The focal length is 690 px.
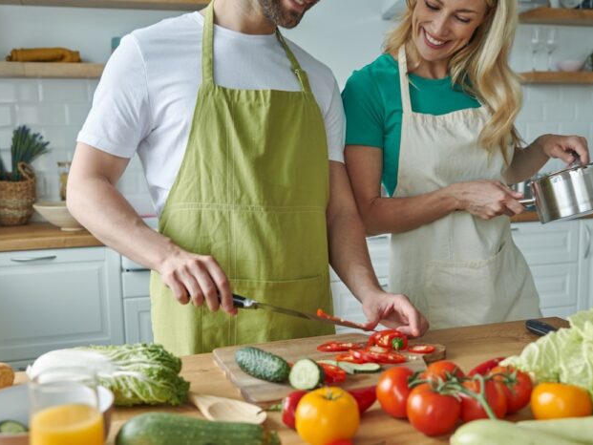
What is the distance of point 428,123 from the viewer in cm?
180

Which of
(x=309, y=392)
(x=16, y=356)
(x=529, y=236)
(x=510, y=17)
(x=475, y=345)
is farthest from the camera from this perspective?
(x=529, y=236)

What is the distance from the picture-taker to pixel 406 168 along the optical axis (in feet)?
5.99

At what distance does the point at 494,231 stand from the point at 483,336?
1.53 feet

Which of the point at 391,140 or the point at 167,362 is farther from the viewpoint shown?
the point at 391,140

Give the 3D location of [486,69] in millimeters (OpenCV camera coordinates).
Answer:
(495, -399, 1792)

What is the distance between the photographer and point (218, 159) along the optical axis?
4.94 ft

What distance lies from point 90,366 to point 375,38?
3066 mm

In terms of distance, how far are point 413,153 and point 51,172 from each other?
2216 millimetres

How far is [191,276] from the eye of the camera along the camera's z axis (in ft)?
4.14

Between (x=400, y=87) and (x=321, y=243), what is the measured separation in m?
0.49

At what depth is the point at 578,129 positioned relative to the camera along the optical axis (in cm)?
410

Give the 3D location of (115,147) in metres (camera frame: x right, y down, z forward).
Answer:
(-0.38, -0.16, 1.46)

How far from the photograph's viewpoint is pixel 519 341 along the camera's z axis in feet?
4.71

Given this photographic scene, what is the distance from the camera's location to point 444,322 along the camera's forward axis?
1827mm

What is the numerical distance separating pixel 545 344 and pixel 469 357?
28 cm

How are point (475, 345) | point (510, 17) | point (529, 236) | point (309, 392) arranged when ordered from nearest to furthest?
1. point (309, 392)
2. point (475, 345)
3. point (510, 17)
4. point (529, 236)

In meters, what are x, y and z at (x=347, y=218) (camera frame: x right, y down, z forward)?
(0.12, -0.01, 1.69)

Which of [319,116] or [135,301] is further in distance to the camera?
[135,301]

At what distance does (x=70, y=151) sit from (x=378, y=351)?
2527 millimetres

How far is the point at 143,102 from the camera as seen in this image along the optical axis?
4.88 ft

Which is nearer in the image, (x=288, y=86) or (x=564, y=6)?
(x=288, y=86)

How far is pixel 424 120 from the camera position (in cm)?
179
